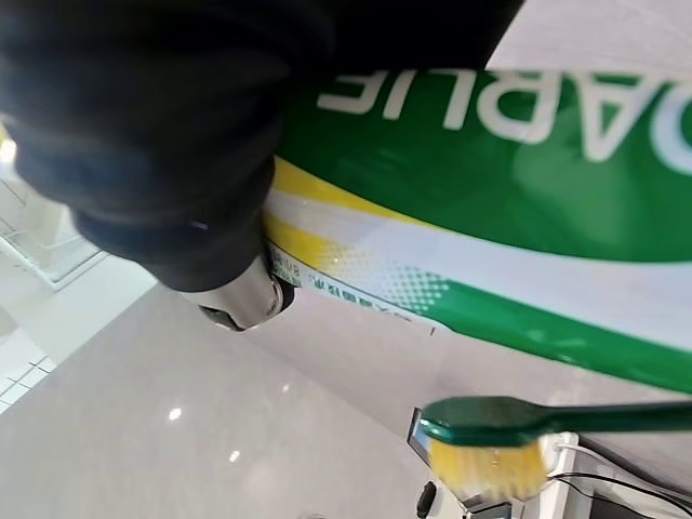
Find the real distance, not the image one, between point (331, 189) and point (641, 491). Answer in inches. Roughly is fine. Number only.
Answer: 31
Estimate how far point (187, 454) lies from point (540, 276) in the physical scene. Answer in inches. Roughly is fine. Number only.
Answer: 63
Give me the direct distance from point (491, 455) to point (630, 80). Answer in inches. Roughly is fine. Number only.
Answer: 4
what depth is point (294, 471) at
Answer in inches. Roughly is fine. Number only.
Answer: 52
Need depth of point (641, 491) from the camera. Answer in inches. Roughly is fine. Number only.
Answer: 22
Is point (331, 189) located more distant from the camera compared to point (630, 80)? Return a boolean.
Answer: true
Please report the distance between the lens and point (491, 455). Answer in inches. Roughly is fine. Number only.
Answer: 4
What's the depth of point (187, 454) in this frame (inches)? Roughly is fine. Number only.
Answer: 54
